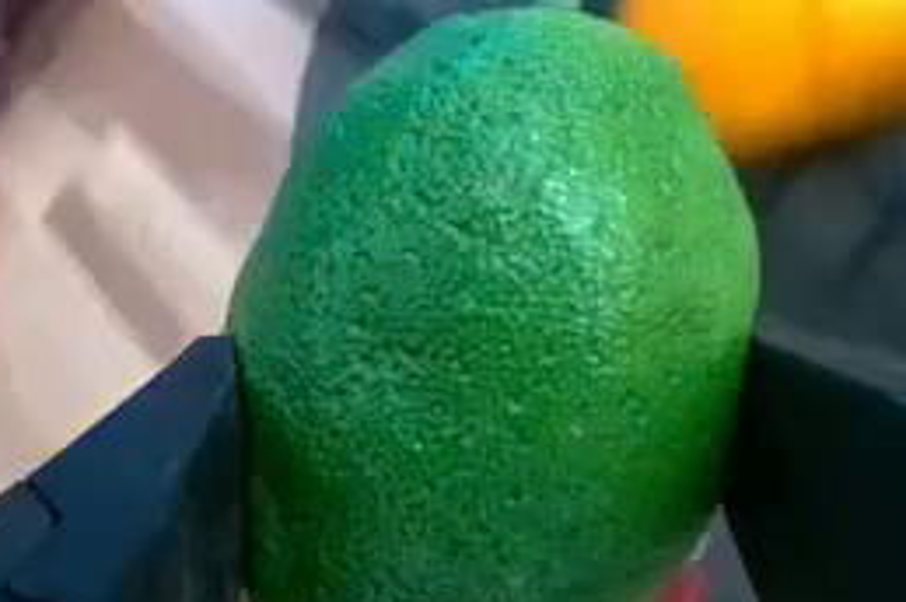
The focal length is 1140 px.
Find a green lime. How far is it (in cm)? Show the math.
Position in the image: (494, 355)
Edge pixels: (236, 351), (746, 351)
Span in the image = 746 − 236 = 510 px
Actual span ≈ 4.3 cm
Distance from the camera = focal length × actual span ÷ span in the image = 1140 × 4.3 ÷ 510 = 9.6 cm
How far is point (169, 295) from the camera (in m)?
0.372
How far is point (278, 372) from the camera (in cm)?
9.4
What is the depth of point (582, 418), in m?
0.088
